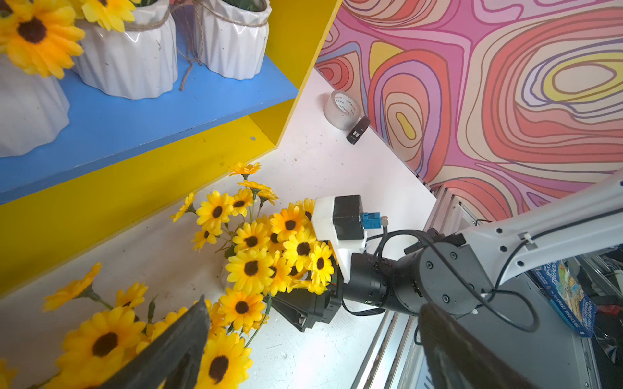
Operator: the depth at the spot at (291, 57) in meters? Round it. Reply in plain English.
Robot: 0.33 m, roughly.
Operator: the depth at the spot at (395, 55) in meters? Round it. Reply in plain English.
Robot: 0.61 m, roughly.
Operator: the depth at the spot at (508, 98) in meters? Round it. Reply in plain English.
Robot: 0.51 m, roughly.
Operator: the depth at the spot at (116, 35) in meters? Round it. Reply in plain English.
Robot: 0.17 m, roughly.
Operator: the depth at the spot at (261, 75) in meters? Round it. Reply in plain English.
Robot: 0.33 m, roughly.
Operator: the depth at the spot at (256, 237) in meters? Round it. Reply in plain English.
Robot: 0.22 m, roughly.
